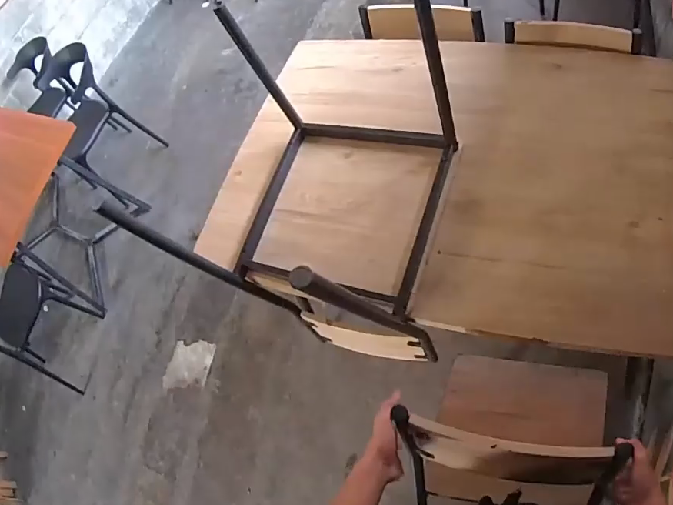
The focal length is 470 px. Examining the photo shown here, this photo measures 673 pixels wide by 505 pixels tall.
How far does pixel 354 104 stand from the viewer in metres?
1.054

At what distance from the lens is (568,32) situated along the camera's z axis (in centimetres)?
97.2

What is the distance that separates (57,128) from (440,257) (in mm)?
1688

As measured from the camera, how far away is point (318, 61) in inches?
47.08

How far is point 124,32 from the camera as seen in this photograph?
3128mm

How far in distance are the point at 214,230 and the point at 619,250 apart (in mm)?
851

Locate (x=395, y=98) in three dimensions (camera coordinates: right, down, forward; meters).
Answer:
(0.129, -0.348, 1.025)

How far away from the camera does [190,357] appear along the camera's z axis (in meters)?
1.866

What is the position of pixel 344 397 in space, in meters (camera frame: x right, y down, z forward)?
(0.015, 0.516, 1.629)

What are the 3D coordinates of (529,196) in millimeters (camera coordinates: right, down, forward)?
(363, -102, 837)

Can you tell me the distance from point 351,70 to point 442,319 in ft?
2.184

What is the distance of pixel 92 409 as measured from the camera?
1.899 m

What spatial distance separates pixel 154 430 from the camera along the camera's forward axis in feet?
5.917

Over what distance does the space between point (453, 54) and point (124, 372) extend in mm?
1863

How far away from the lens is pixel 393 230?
906 millimetres

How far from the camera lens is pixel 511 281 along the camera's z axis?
799mm

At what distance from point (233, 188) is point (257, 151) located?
106 mm
